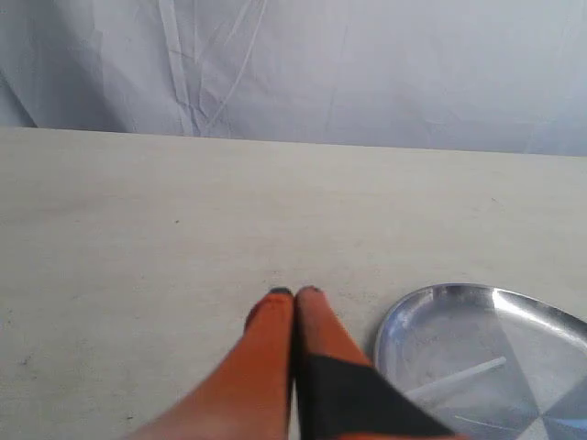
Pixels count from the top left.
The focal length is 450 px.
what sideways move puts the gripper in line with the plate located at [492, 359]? It's 6.4 inches right.
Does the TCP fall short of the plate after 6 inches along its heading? yes
